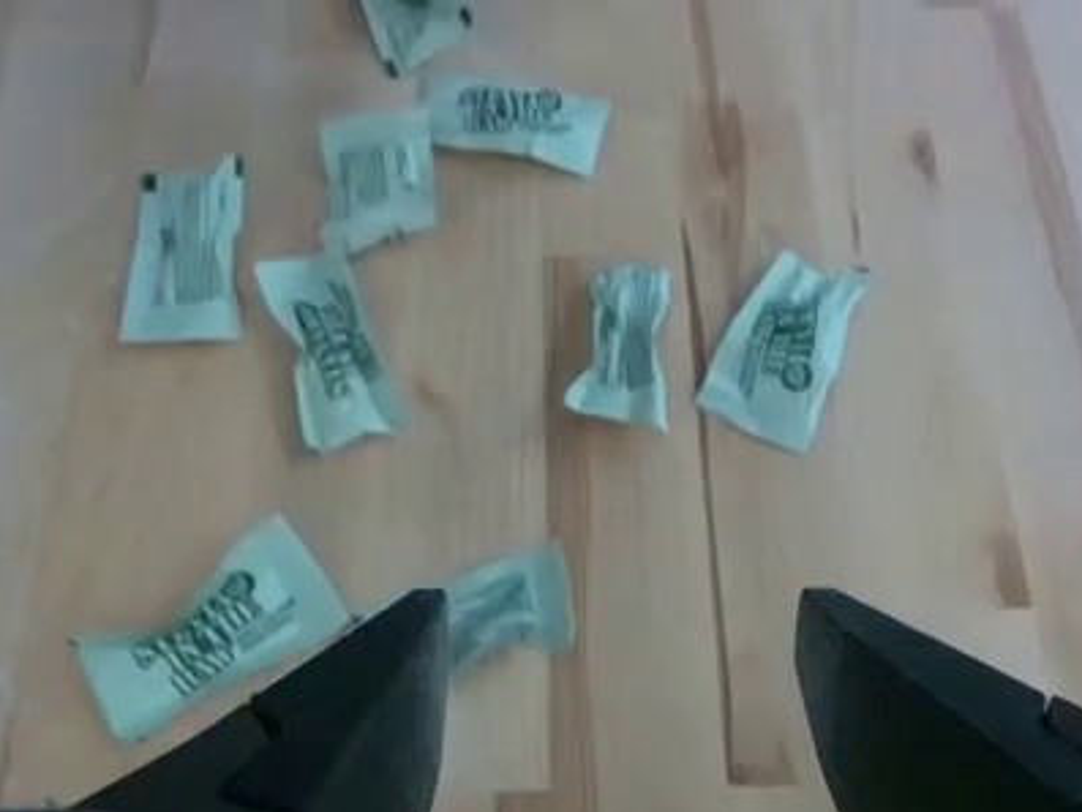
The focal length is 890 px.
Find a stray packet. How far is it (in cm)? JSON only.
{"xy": [778, 352], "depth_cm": 25.5}
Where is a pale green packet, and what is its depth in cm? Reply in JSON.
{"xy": [178, 303], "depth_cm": 25.5}
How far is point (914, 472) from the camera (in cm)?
25.1
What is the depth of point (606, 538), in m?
0.239
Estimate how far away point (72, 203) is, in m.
0.269
